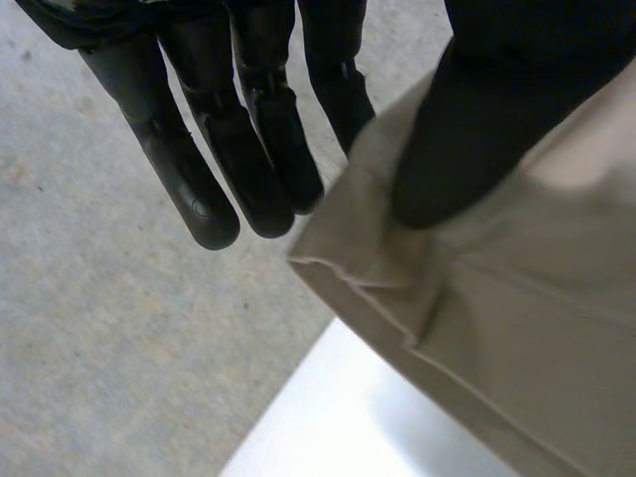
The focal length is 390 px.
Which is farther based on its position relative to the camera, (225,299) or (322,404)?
(225,299)

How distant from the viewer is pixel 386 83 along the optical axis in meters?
0.548

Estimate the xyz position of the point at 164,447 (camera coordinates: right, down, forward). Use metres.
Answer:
(-0.183, 0.245, 0.459)

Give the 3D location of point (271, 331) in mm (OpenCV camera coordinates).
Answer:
(-60, 113, 493)

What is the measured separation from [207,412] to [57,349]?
18.7 cm

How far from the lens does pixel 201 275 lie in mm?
481

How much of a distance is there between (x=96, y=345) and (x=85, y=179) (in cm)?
19.7

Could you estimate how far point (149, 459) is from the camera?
45.5 centimetres

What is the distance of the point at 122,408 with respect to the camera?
0.453m

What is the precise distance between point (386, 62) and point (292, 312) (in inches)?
14.66

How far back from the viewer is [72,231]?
0.455 m

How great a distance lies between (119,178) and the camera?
1.541 feet

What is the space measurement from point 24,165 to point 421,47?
54.2 cm

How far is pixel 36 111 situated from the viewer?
456mm

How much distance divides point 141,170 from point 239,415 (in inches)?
12.79

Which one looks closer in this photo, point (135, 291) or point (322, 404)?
point (322, 404)

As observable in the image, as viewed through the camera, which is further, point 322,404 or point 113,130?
point 113,130

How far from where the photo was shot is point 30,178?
0.450 meters

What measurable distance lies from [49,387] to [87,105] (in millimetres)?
333

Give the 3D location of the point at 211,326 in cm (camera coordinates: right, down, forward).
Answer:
(-13.2, 10.4, 47.9)

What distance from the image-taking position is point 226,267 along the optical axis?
487 mm
